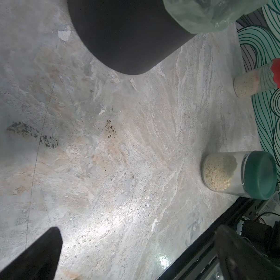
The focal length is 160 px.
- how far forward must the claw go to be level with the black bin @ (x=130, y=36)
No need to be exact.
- around 17 centimetres
